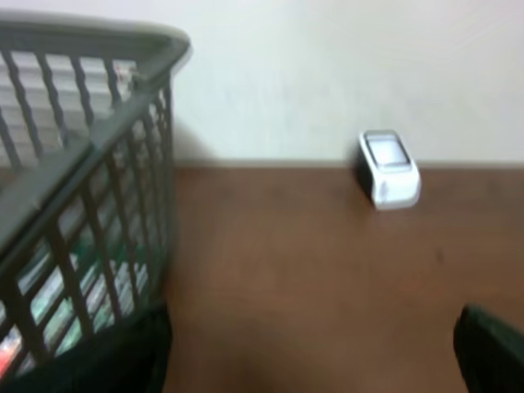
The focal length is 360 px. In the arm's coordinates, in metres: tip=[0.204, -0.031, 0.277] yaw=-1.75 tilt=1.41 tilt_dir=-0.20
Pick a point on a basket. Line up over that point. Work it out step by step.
Basket: at (64, 118)
Spot straight below the gripper: below the picture
Offset right in the picture: about -0.279 m
Offset up in the picture: about 0.332 m
Picture right, in the arm's axes = (cos(yaw), sin(yaw)) = (cos(-1.75), sin(-1.75)) = (-0.178, -0.984)
Picture up, in the arm's axes = (-sin(yaw), cos(yaw)) = (0.984, -0.178)
Move = offset right * picture right + offset up * picture up = -0.279 * (-0.178, -0.984) + 0.332 * (0.984, -0.178) = (0.376, 0.215) m
Target = tip + move = (0.204, -0.031) + (0.376, 0.215) = (0.580, 0.184) m
Distance to move = sqrt(0.376^2 + 0.215^2) = 0.433 m
Lined up before moving (within 0.02 m)? 0.433 >= 0.02, so no
